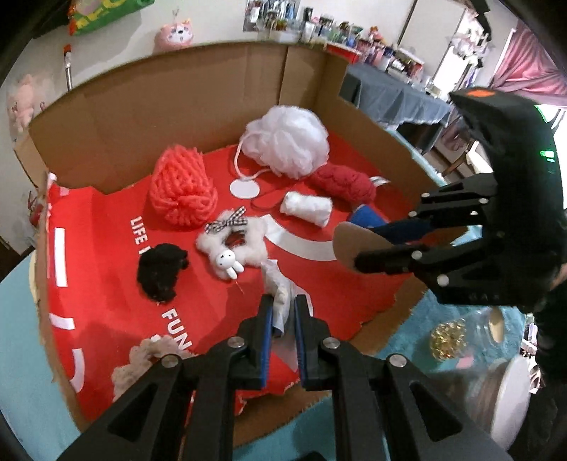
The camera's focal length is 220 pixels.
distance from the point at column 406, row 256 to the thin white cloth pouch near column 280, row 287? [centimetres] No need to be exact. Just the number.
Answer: 8
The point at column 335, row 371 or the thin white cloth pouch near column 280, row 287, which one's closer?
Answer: point at column 335, row 371
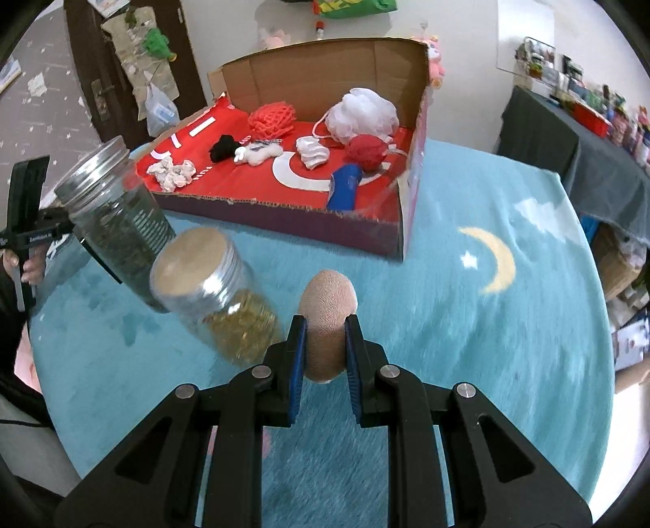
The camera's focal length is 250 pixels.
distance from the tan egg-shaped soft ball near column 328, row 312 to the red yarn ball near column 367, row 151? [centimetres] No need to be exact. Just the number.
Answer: 17
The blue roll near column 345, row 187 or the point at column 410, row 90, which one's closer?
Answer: blue roll near column 345, row 187
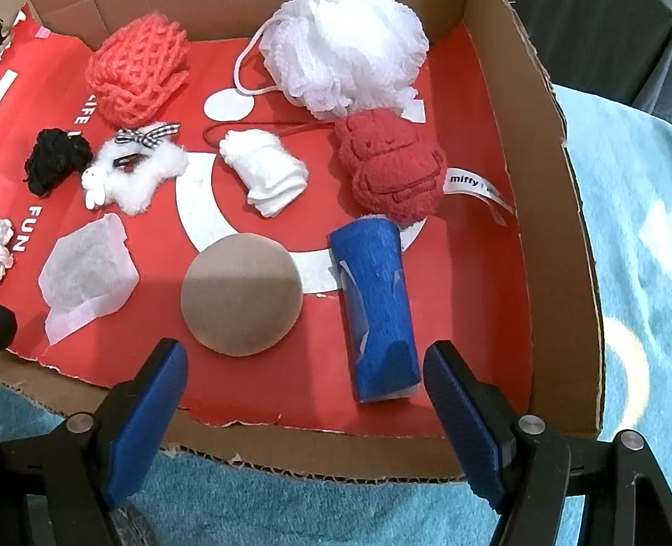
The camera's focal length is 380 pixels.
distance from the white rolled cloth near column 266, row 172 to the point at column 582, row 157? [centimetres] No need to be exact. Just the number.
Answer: 20
